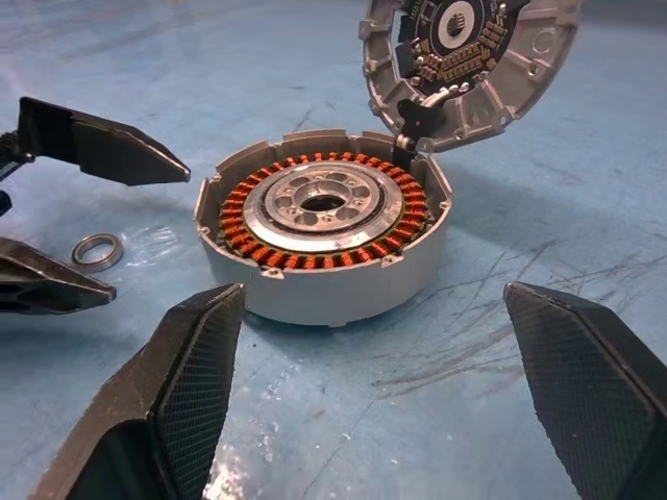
**Estimate depth: the point at 88,264.**
18.0 cm

**Depth of the point at 514,200 from the viewer?**
19.8 cm

**How far is the point at 216,366 from where the picture was taken?**
8.2 cm

**I want the depth gap: how far behind the point at 335,257 is the point at 276,153?**
5.3 cm

**The point at 625,372: more than 4 cm from the lens or not? (yes/no)**
yes

**does the point at 189,78 sit further than 20 cm away from the lens
(yes/no)**
yes

